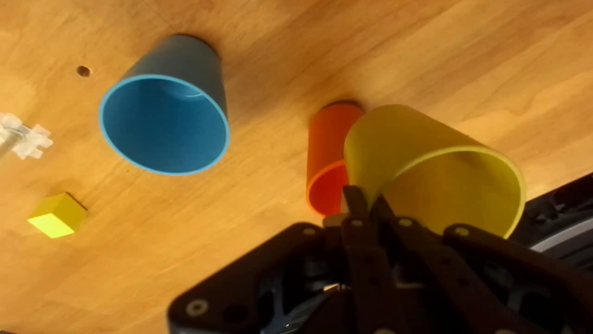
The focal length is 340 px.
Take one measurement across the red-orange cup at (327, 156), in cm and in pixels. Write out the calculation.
True size: about 10.0 cm
Endpoints: (315, 210), (340, 100)
Size in the image = sqrt((340 - 315)^2 + (210 - 100)^2) = 113 px
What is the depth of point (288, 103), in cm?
30.5
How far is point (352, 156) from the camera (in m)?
0.192
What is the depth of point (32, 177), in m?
0.340
